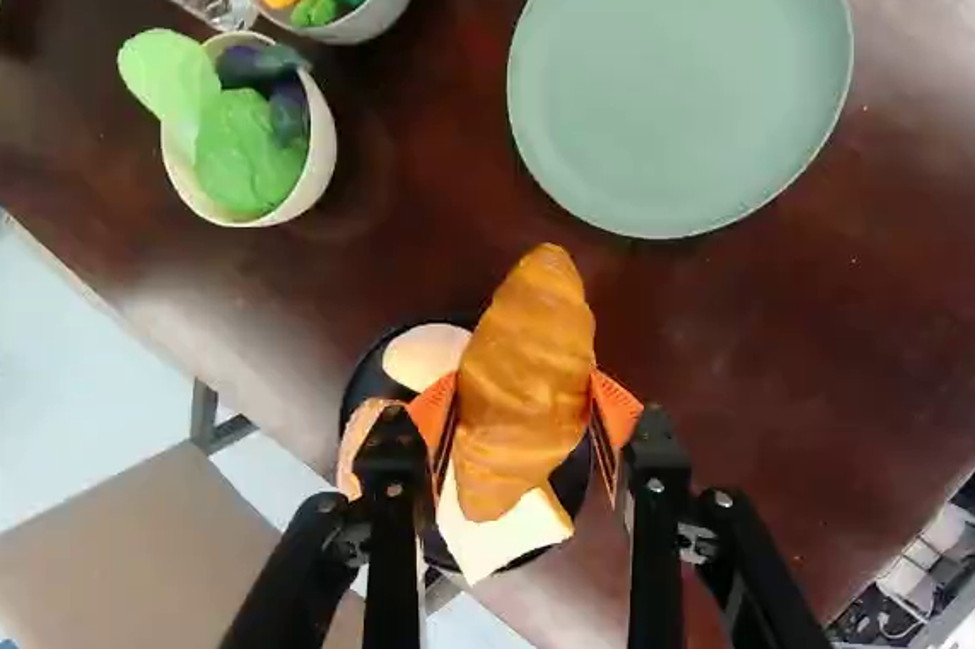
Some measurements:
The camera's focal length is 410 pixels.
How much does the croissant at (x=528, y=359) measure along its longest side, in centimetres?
12.9 centimetres
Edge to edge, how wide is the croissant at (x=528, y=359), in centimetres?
5.9 centimetres
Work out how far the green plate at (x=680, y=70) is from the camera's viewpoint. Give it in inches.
12.7 inches
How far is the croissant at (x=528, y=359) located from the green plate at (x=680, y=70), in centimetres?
29.2 centimetres
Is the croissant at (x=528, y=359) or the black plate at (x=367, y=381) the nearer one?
The croissant
